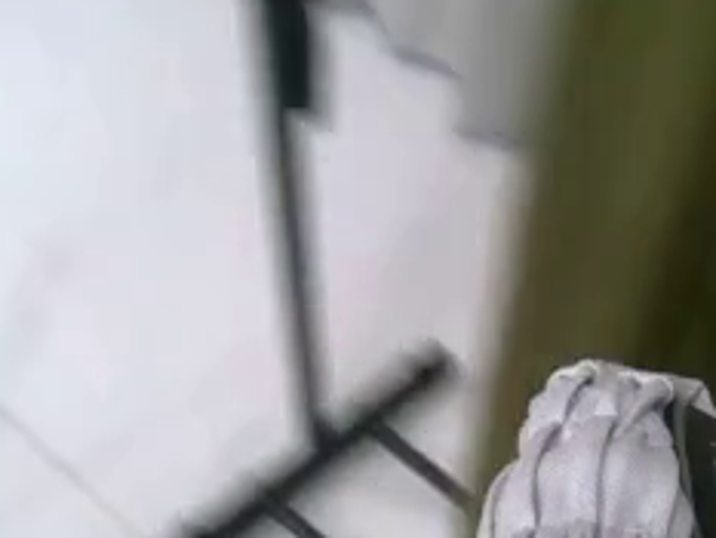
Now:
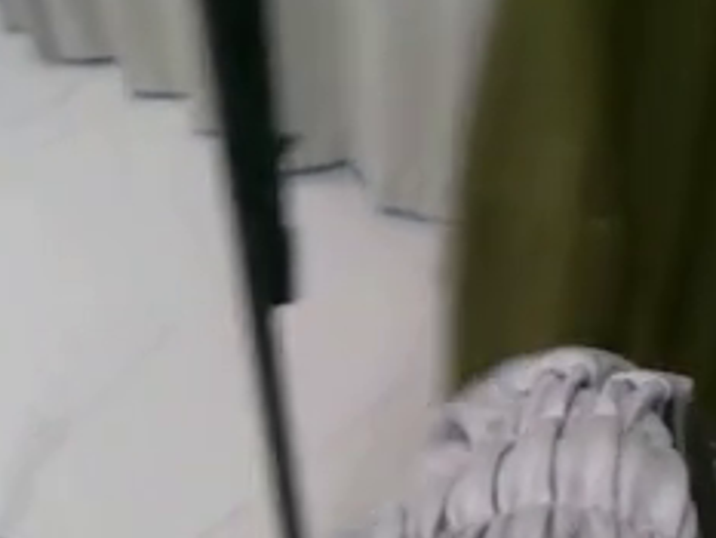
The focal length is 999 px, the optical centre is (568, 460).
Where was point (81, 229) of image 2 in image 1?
[90, 47]
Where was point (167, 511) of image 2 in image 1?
[183, 348]
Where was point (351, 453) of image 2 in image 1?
[375, 294]
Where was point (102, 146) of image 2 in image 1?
out of view
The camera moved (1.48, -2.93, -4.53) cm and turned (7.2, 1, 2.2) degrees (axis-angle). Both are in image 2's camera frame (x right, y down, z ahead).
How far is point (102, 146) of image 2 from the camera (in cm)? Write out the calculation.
In image 1: out of view, so can't triangulate
Depth ≈ 163.7 cm
